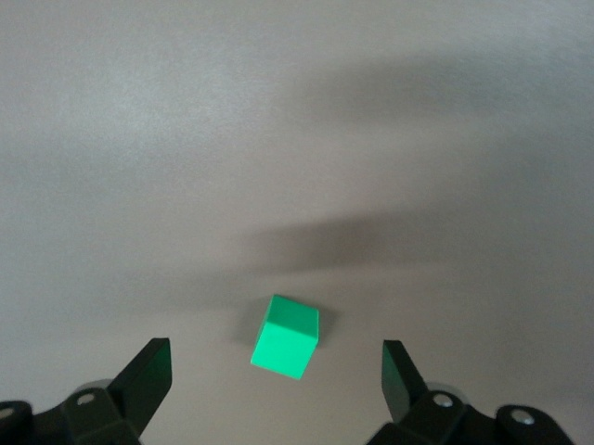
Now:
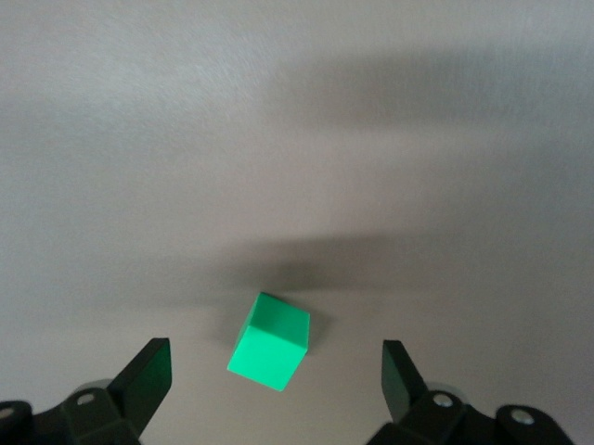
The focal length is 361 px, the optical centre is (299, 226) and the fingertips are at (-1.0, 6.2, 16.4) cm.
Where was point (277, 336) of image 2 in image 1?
[291, 329]
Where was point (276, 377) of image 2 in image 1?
[293, 367]
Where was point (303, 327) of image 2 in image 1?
[313, 321]
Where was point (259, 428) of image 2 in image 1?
[281, 416]
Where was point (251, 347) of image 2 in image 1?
[270, 340]
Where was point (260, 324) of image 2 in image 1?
[276, 320]
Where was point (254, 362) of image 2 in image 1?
[274, 354]
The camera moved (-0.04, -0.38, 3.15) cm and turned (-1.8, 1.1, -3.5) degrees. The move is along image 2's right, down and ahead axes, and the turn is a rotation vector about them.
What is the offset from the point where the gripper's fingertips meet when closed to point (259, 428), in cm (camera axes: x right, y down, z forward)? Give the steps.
In image 1: (281, 416)
Lens distortion: small
With the camera's turn undone = (281, 416) rotated by (1.8, -1.1, 3.5) degrees = (263, 400)
Parallax in y = 400 − 428 = -28 px
Pixels from centre = 400 − 226 = 174 px
Depth = (focal length × move down − pixels from centre × move ahead) / parallax = (361 × (-0.38) − 174 × 3.15) / (-28) = (-137.18 − 548.1) / (-28) = -685.28 / (-28) = 24.5 cm
Right of the camera ≈ -2.8 cm
Down from the camera ≈ 13.9 cm
Offset = (right, down, depth) − fingertips = (-2.8, 13.9, 24.5) − (-1.0, 6.2, 16.4) = (-1.8, 7.7, 8.1) cm
Would the fingertips close on that exact spot? no
